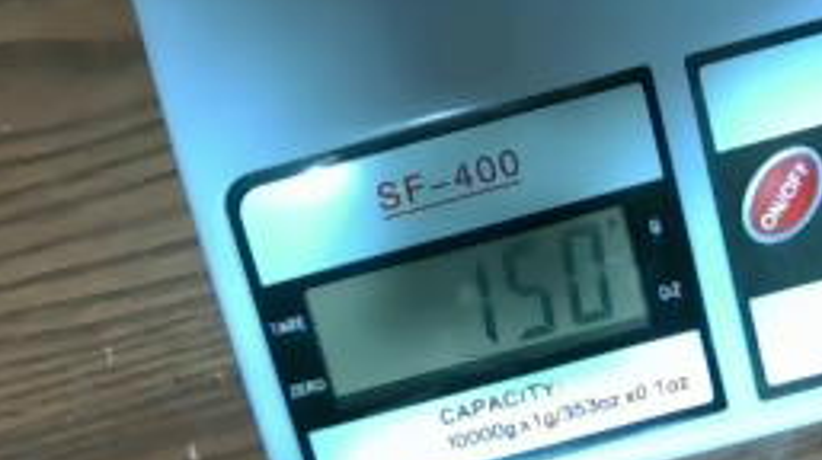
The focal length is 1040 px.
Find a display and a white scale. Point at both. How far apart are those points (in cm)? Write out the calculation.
Display: at (538, 289), depth ≈ 16.5 cm
White scale: at (638, 212), depth ≈ 16.2 cm
Gap in the image plane ≈ 1.9 cm
Depth gap = 16.5 - 16.2 = 0.3 cm
Total distance = sqrt(gap in the image plane^2 + depth gap^2) = sqrt(1.9^2 + 0.3^2) = 1.9 cm
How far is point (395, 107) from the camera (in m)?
0.16
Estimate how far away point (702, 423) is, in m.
0.17
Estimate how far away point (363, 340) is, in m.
0.17
